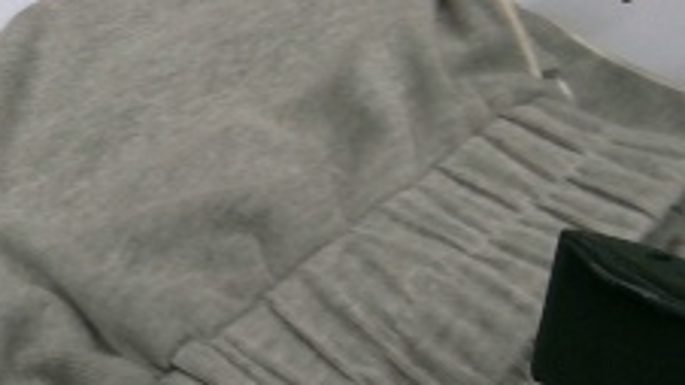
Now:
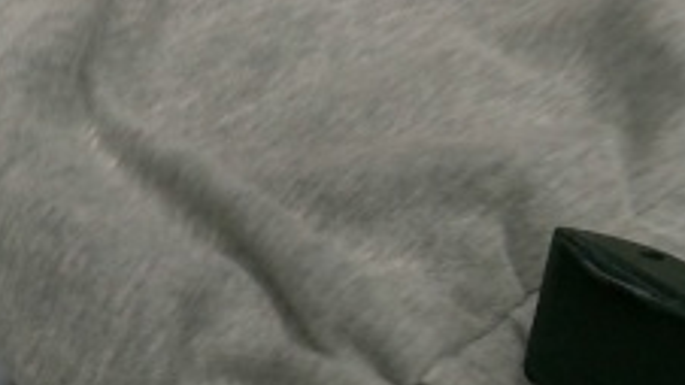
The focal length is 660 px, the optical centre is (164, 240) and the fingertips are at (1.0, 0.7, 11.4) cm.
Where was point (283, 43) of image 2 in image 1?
[108, 133]
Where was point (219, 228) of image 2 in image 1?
[48, 274]
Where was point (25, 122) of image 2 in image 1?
out of view
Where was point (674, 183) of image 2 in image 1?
[374, 199]
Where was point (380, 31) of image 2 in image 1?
[187, 115]
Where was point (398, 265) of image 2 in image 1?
[187, 277]
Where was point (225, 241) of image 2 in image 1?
[48, 280]
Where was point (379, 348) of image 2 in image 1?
[139, 343]
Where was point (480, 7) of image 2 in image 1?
[263, 89]
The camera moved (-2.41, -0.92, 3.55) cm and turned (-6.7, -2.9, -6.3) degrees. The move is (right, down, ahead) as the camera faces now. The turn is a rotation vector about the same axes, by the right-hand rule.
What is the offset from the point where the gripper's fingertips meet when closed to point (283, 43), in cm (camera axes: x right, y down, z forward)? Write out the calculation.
In image 1: (108, 133)
Lens distortion: small
Without the rotation = (108, 133) rotated by (6.7, 2.9, 6.3) degrees = (157, 49)
Shift in x = 157 − 283 = -126 px
Pixels from centre = 157 − 164 = -7 px
Depth = (focal length × move right − pixels from centre × move ahead) ÷ shift = (660 × (-2.41) − (-7) × 3.55) ÷ (-126) = (-1590.6 − (-24.85)) ÷ (-126) = -1565.75 ÷ (-126) = 12.4 cm
Right of the camera = (x − centre x) × depth ÷ focal length = (283 − 164) × 12.4 ÷ 660 = 2.2 cm
Down from the camera = (y − centre y) × depth ÷ focal length = (43 − 240) × 12.4 ÷ 660 = -3.7 cm
Offset = (right, down, depth) − fingertips = (2.2, -3.7, 12.4) − (1.0, 0.7, 11.4) = (1.2, -4.4, 1.0) cm
Between the fingers? no
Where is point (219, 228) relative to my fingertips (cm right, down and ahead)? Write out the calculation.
In image 1: (48, 274)
Lens distortion: small
Without the rotation = (48, 274) rotated by (6.7, 2.9, 6.3) degrees = (83, 186)
Shift in x = 83 − 219 = -136 px
Pixels from centre = 83 − 164 = -81 px
Depth = (focal length × move right − pixels from centre × move ahead) ÷ shift = (660 × (-2.41) − (-81) × 3.55) ÷ (-136) = (-1590.6 − (-287.55)) ÷ (-136) = -1303.05 ÷ (-136) = 9.6 cm
Right of the camera = (x − centre x) × depth ÷ focal length = (219 − 164) × 9.6 ÷ 660 = 0.8 cm
Down from the camera = (y − centre y) × depth ÷ focal length = (228 − 240) × 9.6 ÷ 660 = -0.2 cm
Offset = (right, down, depth) − fingertips = (0.8, -0.2, 9.6) − (1.0, 0.7, 11.4) = (-0.2, -0.9, -1.8) cm
Between the fingers? maybe
